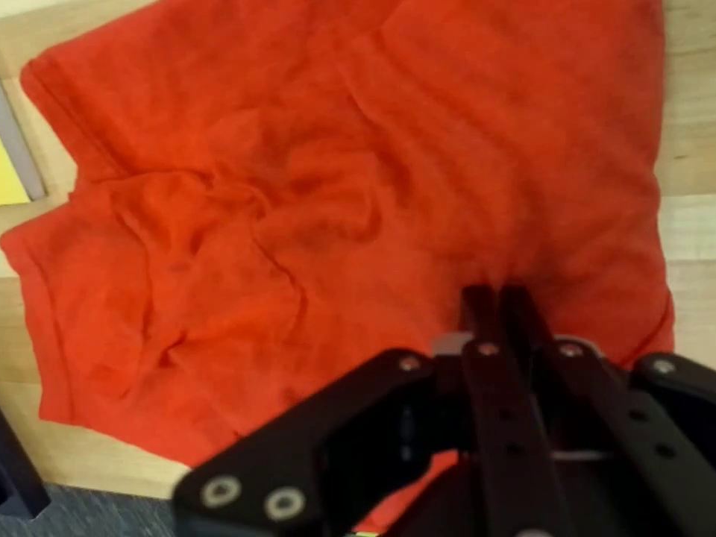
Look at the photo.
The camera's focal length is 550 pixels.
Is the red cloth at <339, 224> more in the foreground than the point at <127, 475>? Yes.
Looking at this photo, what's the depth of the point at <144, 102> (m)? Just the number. 0.24
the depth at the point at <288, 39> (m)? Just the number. 0.21
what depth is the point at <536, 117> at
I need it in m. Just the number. 0.17
